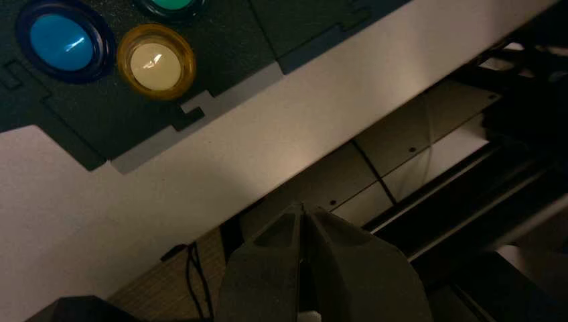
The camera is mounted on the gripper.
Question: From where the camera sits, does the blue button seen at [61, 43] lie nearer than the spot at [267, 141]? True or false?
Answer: true

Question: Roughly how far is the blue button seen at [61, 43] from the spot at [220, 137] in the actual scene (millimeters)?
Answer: 147 millimeters

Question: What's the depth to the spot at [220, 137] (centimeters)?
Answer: 25.3 centimeters

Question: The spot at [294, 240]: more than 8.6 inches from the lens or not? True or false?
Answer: false

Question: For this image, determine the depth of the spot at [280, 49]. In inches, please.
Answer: 5.8 inches

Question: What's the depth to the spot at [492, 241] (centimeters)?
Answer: 27.1 centimeters

